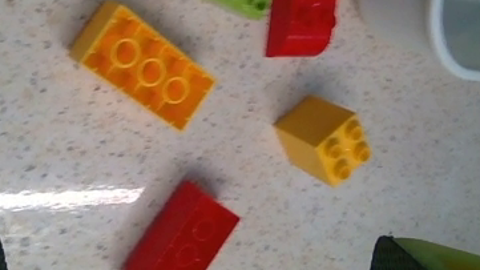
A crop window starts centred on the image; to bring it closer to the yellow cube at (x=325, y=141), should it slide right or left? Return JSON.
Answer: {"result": "right"}
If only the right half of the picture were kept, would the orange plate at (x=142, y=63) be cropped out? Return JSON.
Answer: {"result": "yes"}
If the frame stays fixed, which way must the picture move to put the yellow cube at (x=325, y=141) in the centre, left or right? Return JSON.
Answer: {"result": "left"}
